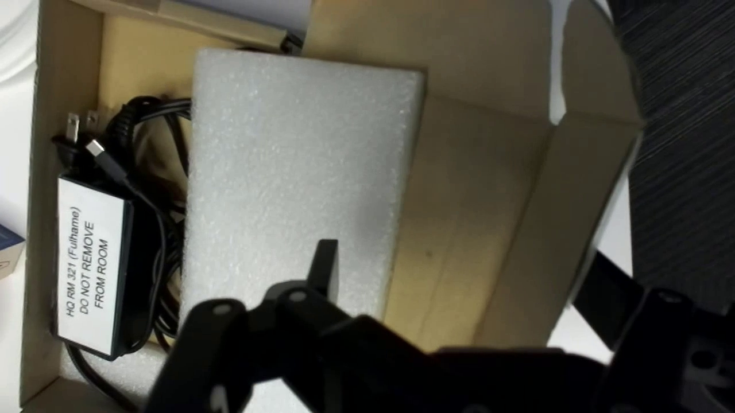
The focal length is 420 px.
> Tell me the distance from the viewpoint to the spot at pixel [481, 320]. Don't use digits.
seventeen centimetres
> Checking: how far is the spot at pixel [151, 54] from my camera right now? Don't use digits.
twenty-four centimetres
> How much further away from here is the spot at pixel [639, 23] than the spot at pixel [396, 87]? Don't use digits.
seventy-eight centimetres
> Does the camera see the spot at pixel [380, 113] from a shorter distance than the spot at pixel [258, 203]?
yep
> What's the depth to the spot at pixel [715, 205]? Don't use digits.
one hundred one centimetres
> Say how far the spot at pixel [396, 87] is from the spot at pixel [639, 23]. Don't use digits.
one hundred four centimetres
